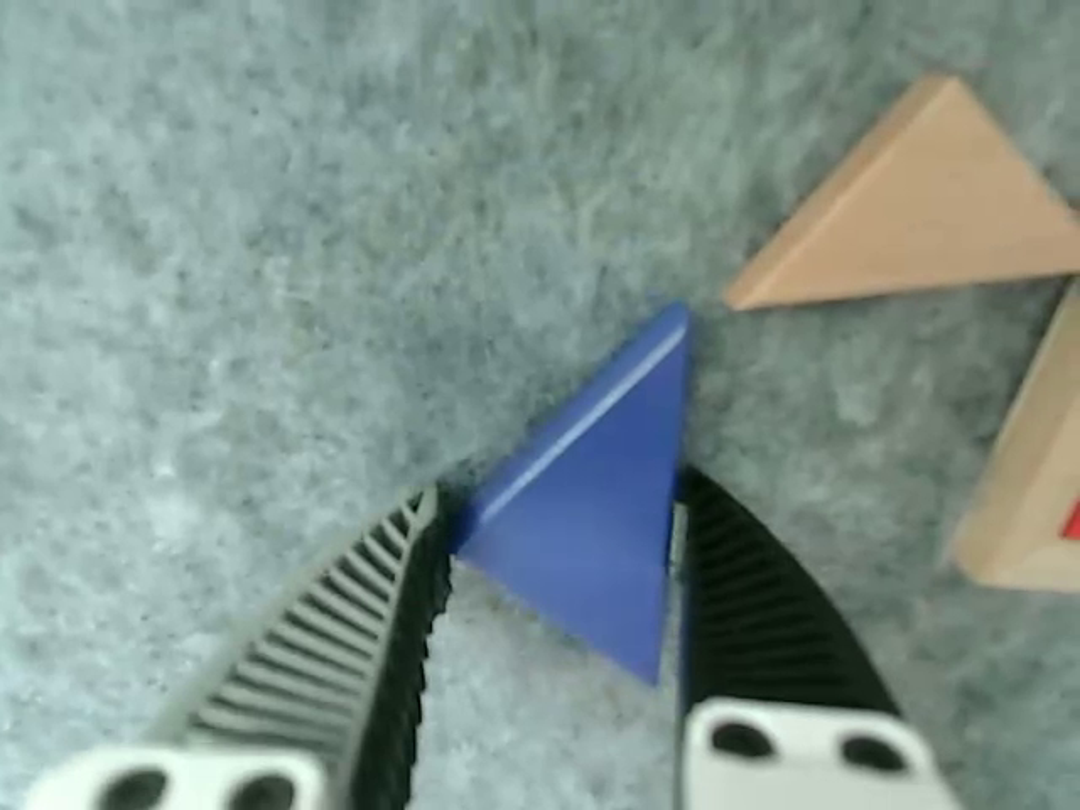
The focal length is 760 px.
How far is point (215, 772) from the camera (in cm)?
7.1
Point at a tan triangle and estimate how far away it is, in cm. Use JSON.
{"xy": [920, 203], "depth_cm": 9.1}
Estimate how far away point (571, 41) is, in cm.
8.9
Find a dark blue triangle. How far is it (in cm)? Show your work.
Position in the image: (591, 490)
Edge pixels: (486, 476), (677, 495)
Span in the image = sqrt((677 - 486)^2 + (495 - 476)^2) = 192 px
Physical span ≈ 2.8 cm
Depth = focal length * physical span / span in the image = 760 * 2.8 / 192 = 11.1 cm
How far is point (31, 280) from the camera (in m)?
0.107
